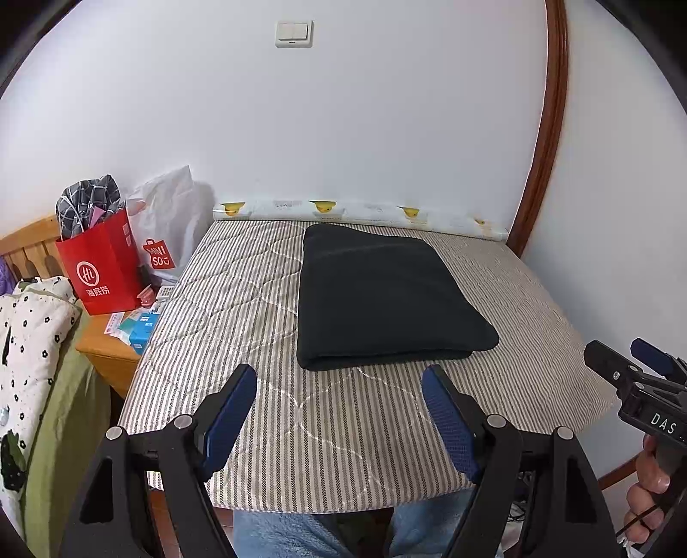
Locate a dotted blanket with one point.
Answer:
(26,338)

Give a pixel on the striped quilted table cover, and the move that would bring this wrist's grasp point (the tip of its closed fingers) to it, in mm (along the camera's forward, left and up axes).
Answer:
[241,301], offset (295, 167, 29)

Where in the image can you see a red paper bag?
[103,265]

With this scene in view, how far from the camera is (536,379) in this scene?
34.1 cm

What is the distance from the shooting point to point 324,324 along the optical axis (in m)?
0.326

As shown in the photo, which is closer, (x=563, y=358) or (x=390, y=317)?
(x=390, y=317)

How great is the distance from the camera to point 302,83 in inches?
19.07

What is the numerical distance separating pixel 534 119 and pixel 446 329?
0.802 meters

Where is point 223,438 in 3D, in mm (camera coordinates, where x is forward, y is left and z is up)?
(71, 38, -46)

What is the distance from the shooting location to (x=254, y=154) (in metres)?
0.592

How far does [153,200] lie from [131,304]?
0.298 m

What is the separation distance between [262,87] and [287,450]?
2.405ft

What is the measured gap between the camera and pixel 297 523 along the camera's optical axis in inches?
11.07

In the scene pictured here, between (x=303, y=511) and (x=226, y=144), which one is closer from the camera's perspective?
(x=303, y=511)

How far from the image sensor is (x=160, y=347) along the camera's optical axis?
32.9cm

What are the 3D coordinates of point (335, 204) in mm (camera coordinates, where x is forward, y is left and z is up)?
(673, 11, 249)

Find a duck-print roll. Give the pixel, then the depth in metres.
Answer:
[365,210], 0.676 metres

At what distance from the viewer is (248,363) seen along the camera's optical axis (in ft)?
1.097

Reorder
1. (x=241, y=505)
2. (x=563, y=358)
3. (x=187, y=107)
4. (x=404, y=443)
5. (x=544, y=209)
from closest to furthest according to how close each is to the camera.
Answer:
(x=241, y=505), (x=404, y=443), (x=563, y=358), (x=187, y=107), (x=544, y=209)

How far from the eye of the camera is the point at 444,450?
0.855 feet

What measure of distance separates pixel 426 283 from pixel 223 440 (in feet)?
1.256

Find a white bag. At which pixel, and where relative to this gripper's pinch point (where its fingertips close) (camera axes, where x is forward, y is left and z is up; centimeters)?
(171, 222), offset (42.4, 42.7, 22.5)

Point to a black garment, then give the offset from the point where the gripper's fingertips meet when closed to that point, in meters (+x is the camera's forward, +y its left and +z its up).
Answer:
(386,296), offset (0.239, -0.065, 0.037)
